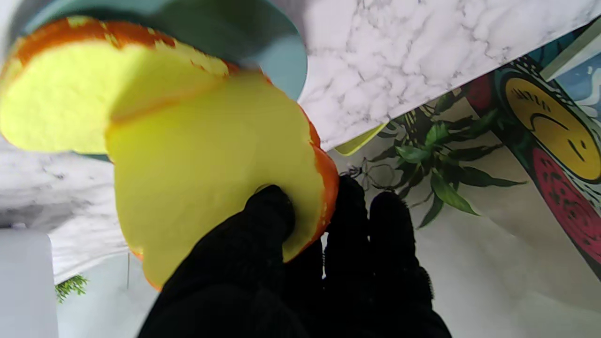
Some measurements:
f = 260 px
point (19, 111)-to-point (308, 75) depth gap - 4.4 inches
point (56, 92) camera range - 4.9 inches
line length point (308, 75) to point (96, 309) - 39.2 inches
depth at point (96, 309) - 31.6 inches
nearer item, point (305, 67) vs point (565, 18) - point (305, 67)
